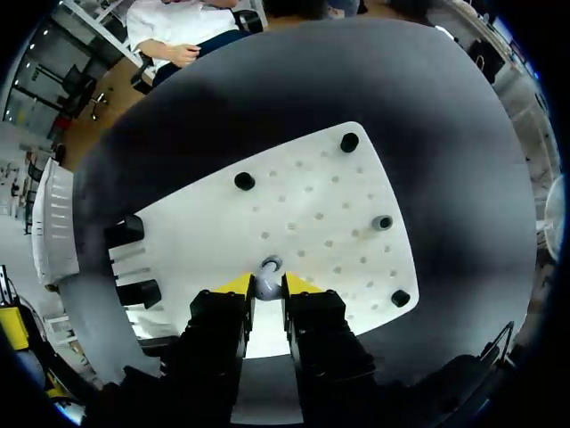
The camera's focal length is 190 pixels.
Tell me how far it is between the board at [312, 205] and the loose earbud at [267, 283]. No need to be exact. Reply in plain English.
A straight line from the board at [312, 205] to the loose earbud at [267, 283] would be 6 cm long.
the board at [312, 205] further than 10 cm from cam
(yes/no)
yes
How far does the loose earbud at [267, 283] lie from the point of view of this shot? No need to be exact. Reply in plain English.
From the viewpoint of this photo, the loose earbud at [267, 283] is 9 cm away.
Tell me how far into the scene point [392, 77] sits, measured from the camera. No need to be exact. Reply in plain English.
By my estimate, point [392, 77] is 13 cm from the camera.
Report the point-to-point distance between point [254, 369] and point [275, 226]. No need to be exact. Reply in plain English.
From point [254, 369] to point [275, 226] it is 14 cm.
